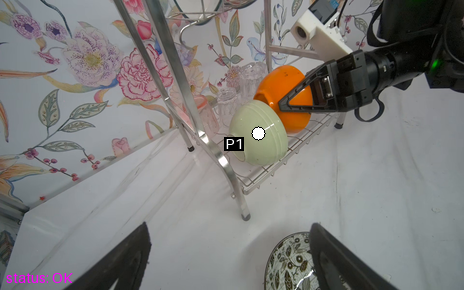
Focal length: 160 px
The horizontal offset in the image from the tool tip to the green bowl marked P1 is 4.8 cm to the right.
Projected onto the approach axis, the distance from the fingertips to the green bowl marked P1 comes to 16.6 cm.
